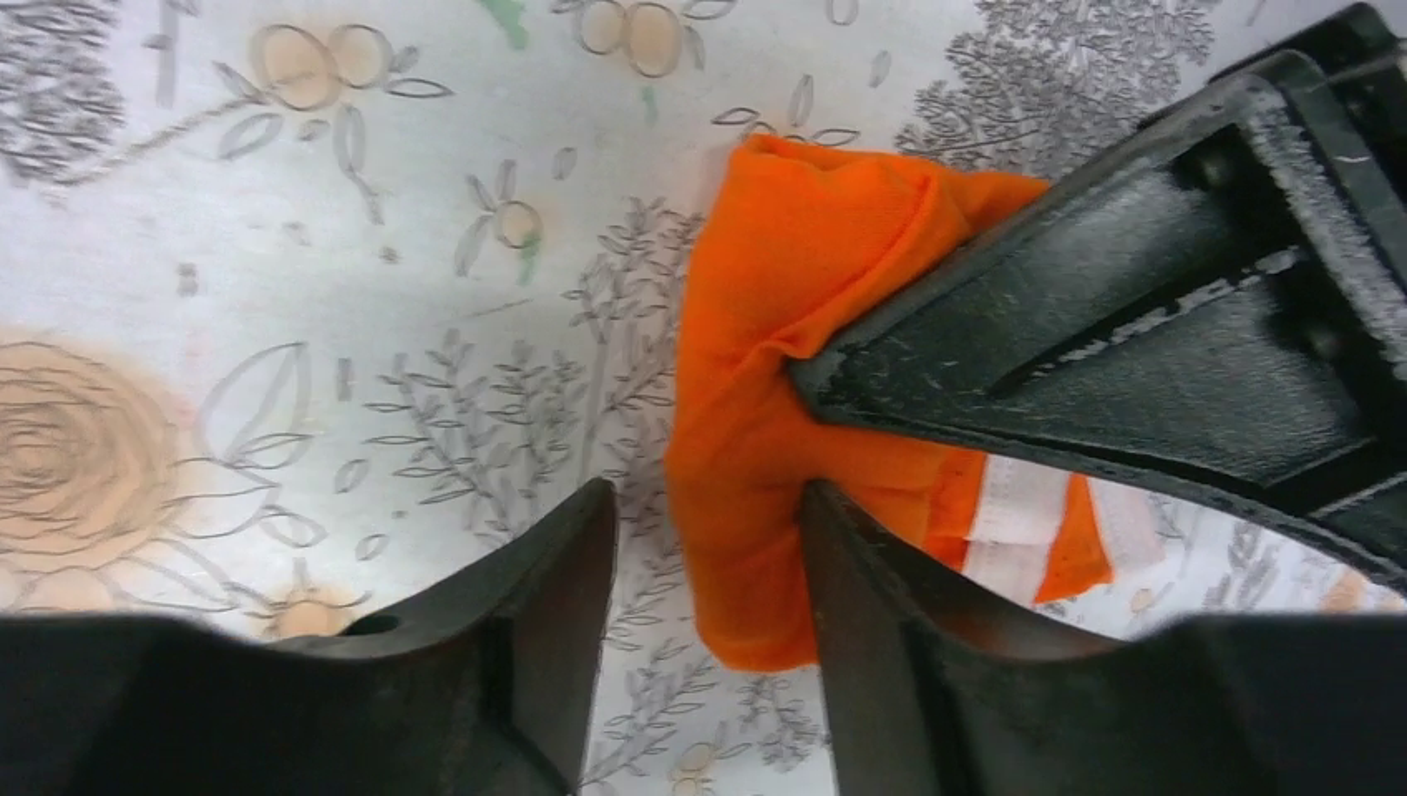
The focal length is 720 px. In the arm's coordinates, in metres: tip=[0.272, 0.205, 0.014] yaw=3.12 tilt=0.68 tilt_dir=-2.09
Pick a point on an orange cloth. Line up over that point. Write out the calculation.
Orange cloth: pixel (833, 223)
Going straight down, the gripper lands at: (706, 494)
Offset right in the image ≈ 0.020 m
Offset up in the image ≈ 0.054 m
Image right, in the arm's axes = (cos(yaw), sin(yaw)) = (cos(3.12), sin(3.12)) = (-1.000, 0.022)
Image up, in the arm's axes = (-sin(yaw), cos(yaw)) = (-0.022, -1.000)
Move = offset right * image right + offset up * image up = 0.020 * (-1.000, 0.022) + 0.054 * (-0.022, -1.000) = (-0.021, -0.054) m
Goal = tip + move = (0.272, 0.205) + (-0.021, -0.054) = (0.251, 0.151) m
Length of the move = sqrt((-0.021)^2 + (-0.054)^2) = 0.058 m
Already lined up (within 0.02 m)? 0.058 >= 0.02, so no
